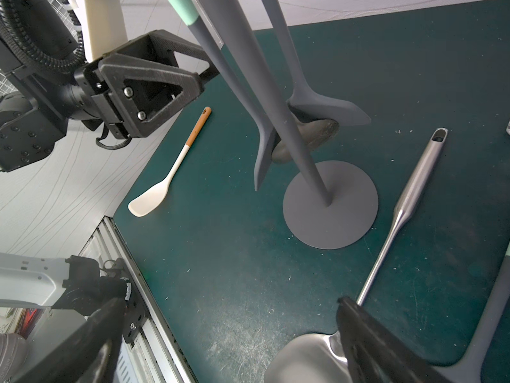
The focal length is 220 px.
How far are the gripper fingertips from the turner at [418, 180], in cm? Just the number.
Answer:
31.5
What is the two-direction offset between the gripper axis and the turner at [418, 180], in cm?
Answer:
right by 24.6 and down by 3.0
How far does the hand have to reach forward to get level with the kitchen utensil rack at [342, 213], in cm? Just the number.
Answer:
21.4
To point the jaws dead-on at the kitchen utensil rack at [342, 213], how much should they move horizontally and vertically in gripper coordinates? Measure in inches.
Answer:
right by 6.7 and down by 3.6
